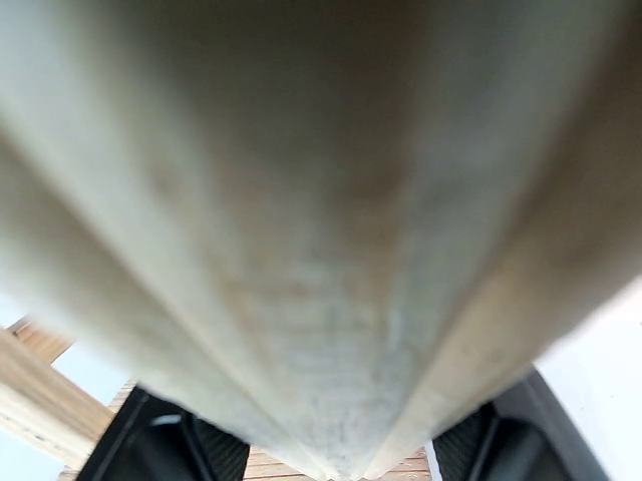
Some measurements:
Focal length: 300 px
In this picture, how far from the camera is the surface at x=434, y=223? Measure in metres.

about 0.044 m

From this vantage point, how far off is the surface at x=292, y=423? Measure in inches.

about 2.4 in

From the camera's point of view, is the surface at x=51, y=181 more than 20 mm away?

yes

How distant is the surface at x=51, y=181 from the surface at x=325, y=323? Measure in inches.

about 1.8 in

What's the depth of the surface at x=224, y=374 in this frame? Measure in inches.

about 2.2 in

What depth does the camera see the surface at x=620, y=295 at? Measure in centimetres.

about 7.0 cm

